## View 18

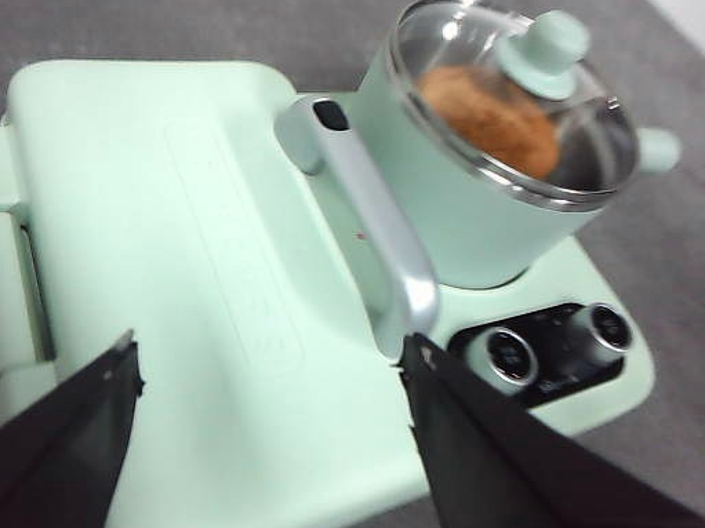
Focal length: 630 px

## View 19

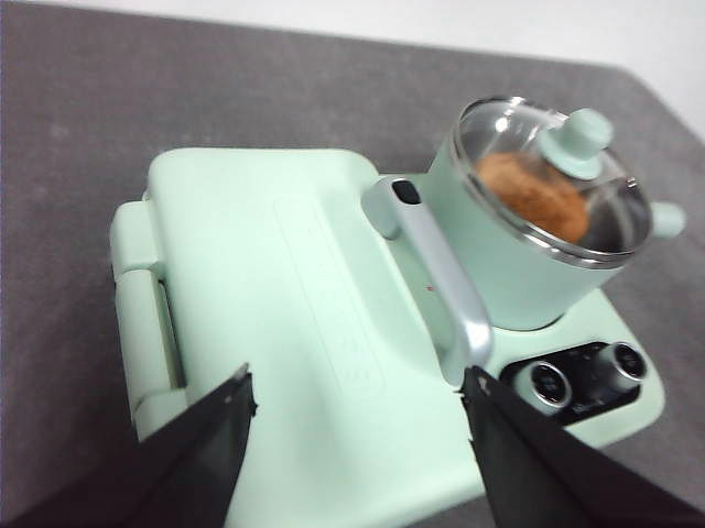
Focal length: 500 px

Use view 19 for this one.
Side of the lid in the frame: right.
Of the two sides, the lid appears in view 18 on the right.
